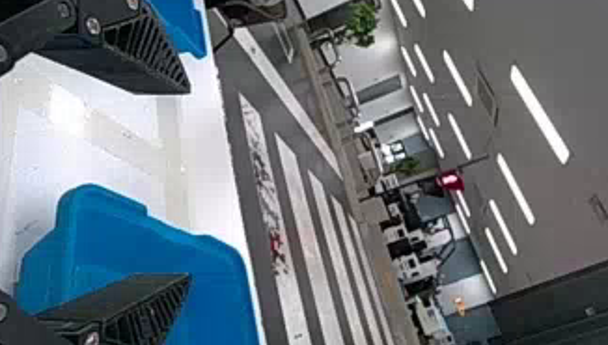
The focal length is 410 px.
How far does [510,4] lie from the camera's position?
4.042 meters

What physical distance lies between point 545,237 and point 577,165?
219.7 centimetres

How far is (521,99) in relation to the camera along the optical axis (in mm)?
4684

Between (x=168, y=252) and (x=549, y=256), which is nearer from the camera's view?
(x=168, y=252)

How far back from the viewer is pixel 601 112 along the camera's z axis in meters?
3.147

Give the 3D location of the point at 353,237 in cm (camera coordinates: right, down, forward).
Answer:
(75.1, 98.7, 606.5)

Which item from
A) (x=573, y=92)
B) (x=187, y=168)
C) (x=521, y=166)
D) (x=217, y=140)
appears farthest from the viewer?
(x=521, y=166)

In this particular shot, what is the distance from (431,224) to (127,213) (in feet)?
29.133

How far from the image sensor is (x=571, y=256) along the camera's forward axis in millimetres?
4926

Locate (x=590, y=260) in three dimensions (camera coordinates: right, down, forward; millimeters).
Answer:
(3263, 1001, 4371)

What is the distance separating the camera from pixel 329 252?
4353 mm

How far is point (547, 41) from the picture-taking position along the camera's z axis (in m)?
3.587

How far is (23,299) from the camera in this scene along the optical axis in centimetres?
28.5

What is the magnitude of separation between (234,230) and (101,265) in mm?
296

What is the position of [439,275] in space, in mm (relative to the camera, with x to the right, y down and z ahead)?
(3003, 2281, 8764)

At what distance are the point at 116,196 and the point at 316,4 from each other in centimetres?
777.4

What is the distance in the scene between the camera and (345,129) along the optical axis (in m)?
7.741

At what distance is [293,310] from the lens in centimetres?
282.8

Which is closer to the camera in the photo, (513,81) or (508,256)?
(513,81)

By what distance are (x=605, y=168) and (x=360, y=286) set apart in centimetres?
309.3

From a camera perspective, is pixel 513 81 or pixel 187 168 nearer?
pixel 187 168

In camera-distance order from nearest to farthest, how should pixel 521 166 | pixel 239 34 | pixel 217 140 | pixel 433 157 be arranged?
pixel 217 140
pixel 239 34
pixel 521 166
pixel 433 157

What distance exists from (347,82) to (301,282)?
5198 mm
